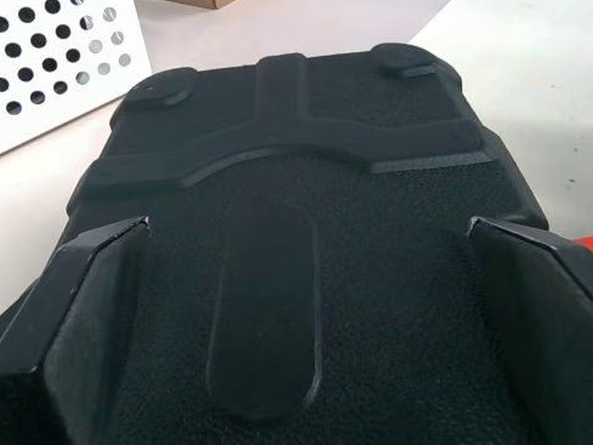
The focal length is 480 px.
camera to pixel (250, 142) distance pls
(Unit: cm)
Estimated at 13.8 cm.
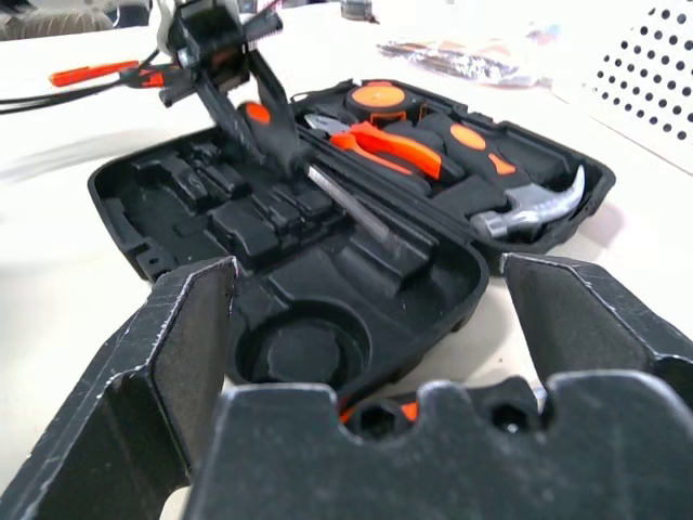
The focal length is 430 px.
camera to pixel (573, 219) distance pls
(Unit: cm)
Estimated at 24.5 cm.
